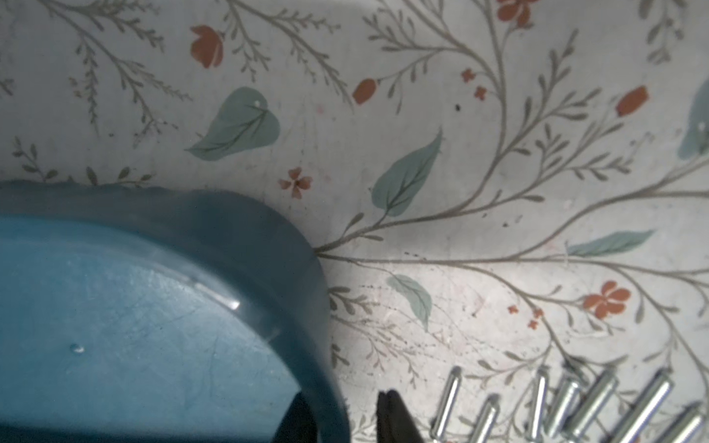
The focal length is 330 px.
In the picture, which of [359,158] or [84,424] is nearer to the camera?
[359,158]

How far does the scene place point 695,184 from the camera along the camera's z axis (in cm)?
11.4

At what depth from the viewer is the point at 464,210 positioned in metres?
0.120

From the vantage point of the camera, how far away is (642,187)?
115mm

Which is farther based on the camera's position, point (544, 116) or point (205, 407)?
point (205, 407)

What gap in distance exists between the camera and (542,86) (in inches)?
4.18

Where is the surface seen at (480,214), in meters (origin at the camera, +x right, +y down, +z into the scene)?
(0.046, -0.003, 0.120)

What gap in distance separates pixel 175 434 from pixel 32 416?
70 millimetres

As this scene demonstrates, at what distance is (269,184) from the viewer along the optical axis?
4.73 inches

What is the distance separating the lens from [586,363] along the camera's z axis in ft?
0.455

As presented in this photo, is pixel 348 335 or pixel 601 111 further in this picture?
pixel 348 335

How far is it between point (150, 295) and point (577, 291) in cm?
16.7

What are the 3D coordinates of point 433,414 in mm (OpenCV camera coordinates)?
(36, 82, 151)

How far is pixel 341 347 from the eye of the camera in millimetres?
142

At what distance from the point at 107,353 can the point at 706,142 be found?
0.779 feet

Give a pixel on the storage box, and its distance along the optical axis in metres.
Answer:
(97, 313), 0.135 metres

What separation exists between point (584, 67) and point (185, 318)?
0.543ft

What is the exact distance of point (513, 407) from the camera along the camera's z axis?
0.484 feet
